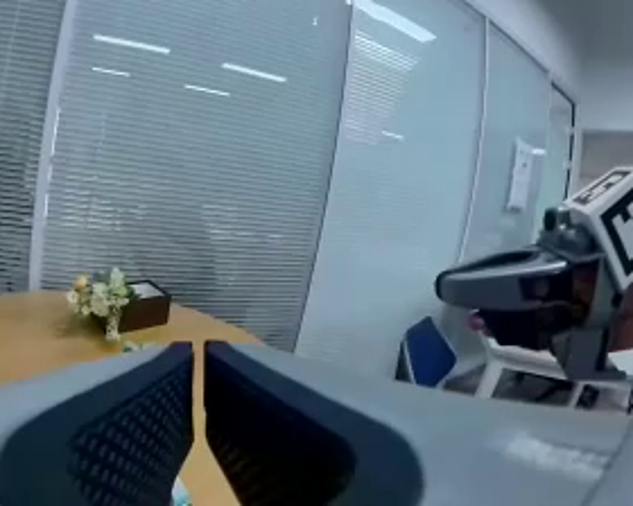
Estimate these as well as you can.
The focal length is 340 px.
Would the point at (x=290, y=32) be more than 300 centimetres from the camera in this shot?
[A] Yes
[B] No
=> B
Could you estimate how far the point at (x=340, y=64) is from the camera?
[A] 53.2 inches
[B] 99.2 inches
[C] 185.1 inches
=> A
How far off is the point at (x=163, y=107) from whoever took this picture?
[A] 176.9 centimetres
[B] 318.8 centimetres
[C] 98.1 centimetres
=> C
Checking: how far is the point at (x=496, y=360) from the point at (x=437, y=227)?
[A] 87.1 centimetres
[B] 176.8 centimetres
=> A
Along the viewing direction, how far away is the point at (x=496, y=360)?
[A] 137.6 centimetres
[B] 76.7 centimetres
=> A
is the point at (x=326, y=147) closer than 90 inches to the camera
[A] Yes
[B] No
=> A
